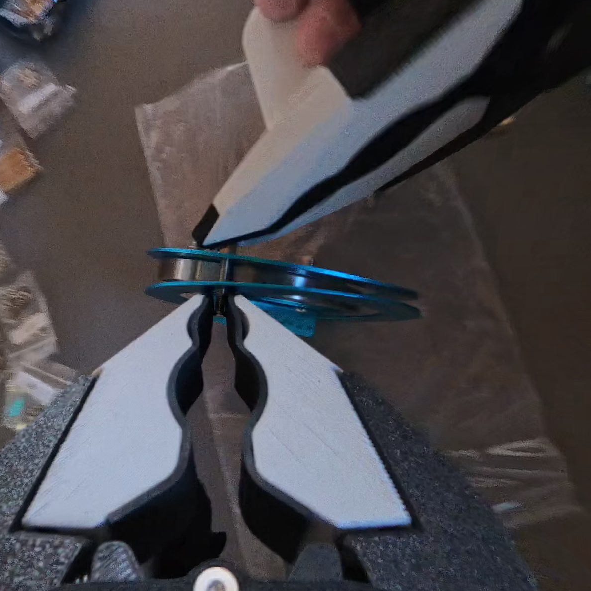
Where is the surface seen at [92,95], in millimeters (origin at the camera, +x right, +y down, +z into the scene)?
(-148, -142, 278)

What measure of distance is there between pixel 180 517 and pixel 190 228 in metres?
0.21

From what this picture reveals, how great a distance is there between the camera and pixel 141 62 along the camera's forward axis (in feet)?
0.92

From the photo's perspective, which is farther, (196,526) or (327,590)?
(196,526)

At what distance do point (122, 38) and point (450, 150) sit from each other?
0.25 metres

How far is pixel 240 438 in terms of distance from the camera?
9.24 inches

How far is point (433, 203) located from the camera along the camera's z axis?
25.4 cm

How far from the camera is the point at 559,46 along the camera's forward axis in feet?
0.44

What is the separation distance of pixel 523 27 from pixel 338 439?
4.54 inches

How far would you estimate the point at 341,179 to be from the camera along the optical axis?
139mm

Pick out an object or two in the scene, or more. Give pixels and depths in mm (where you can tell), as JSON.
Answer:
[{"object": "clear plastic sheet", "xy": [190, 144]}, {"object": "blue two-plate disc assembly", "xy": [283, 294], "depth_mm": 141}]

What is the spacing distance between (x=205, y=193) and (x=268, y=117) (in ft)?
0.48

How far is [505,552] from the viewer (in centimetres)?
6.4

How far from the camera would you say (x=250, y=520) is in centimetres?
7.3

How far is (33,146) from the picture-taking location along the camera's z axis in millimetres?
274

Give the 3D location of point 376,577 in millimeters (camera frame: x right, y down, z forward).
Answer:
(11, 40, 56)
